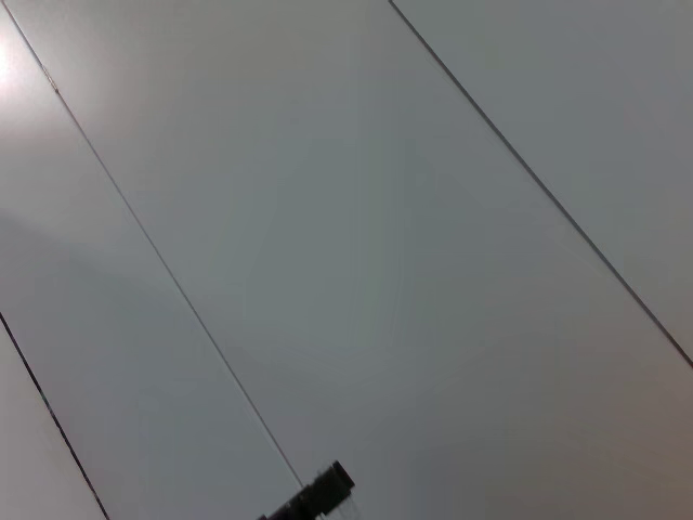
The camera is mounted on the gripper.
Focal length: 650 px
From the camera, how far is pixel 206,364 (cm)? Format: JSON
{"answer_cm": 76.2}
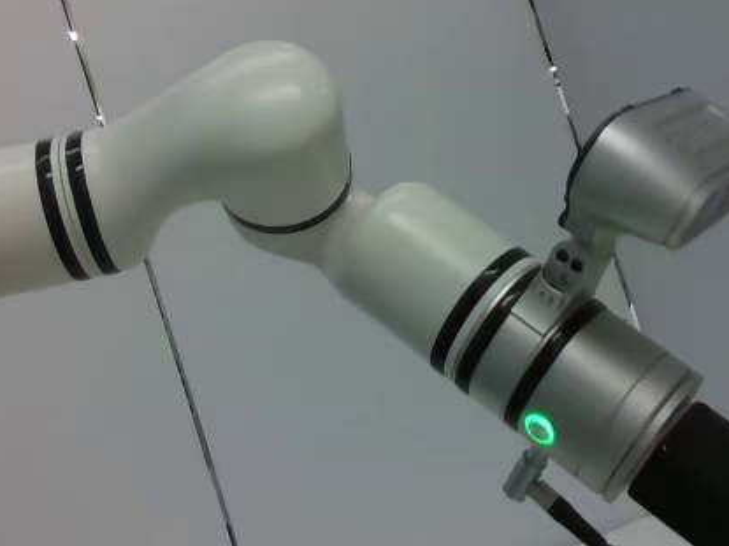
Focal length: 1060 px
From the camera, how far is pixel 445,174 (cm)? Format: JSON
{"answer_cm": 94.1}
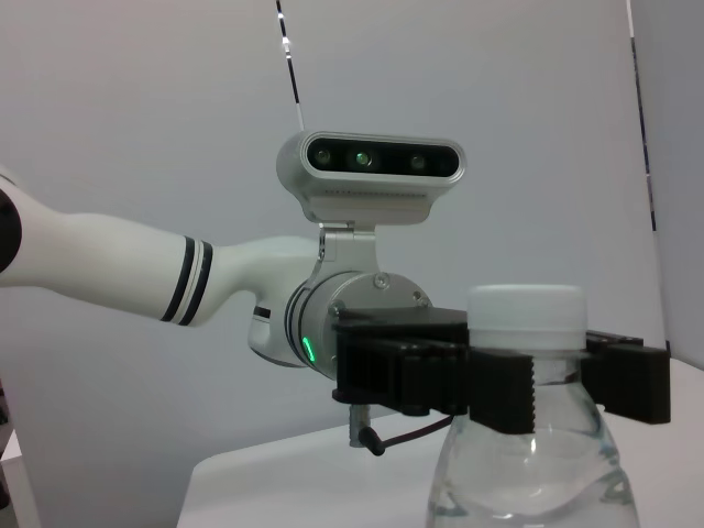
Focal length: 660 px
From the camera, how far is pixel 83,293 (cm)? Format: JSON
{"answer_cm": 44.6}
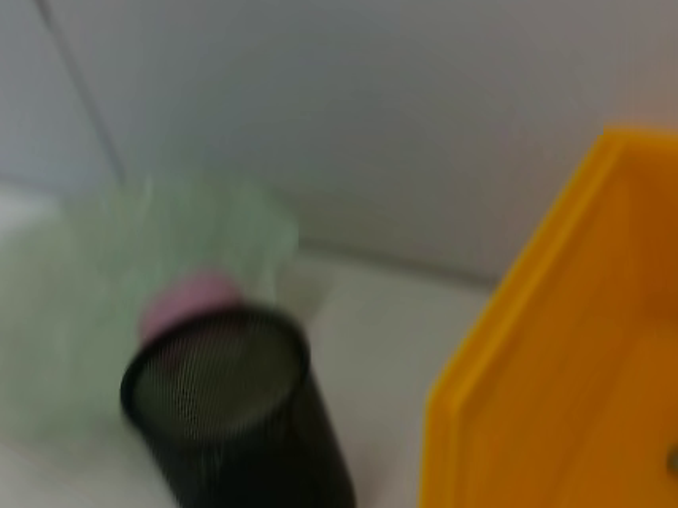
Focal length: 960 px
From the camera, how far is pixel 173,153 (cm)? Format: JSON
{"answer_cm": 63.9}
